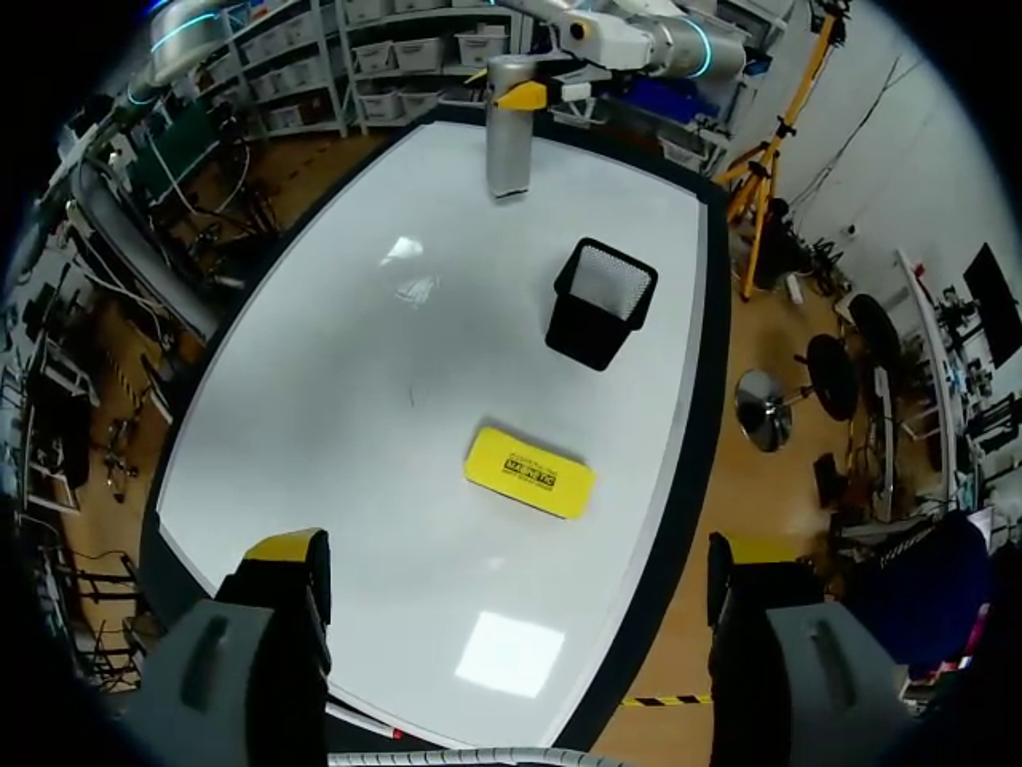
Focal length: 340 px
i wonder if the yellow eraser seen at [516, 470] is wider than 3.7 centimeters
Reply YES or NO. YES
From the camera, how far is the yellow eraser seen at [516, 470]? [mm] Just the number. 281
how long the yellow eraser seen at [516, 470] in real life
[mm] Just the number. 109
